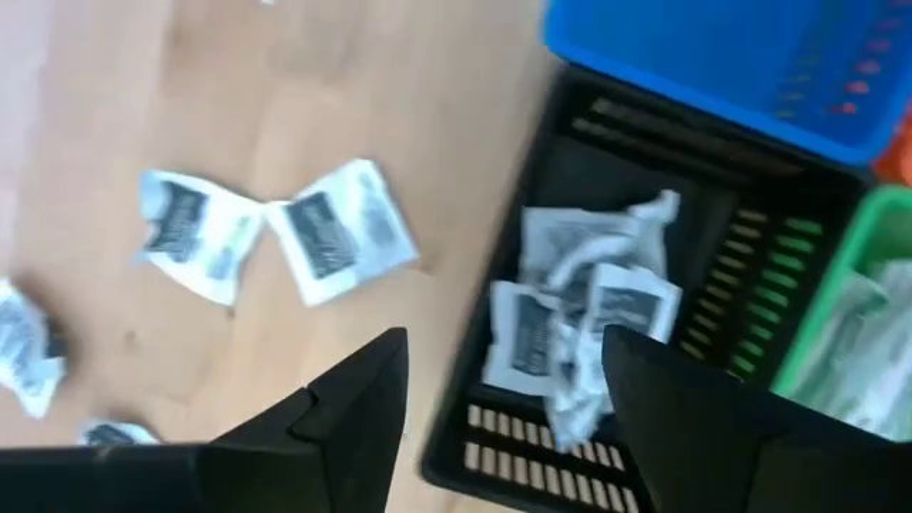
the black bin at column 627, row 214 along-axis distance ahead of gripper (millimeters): 96
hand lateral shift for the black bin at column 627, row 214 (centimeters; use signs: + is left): -6.1
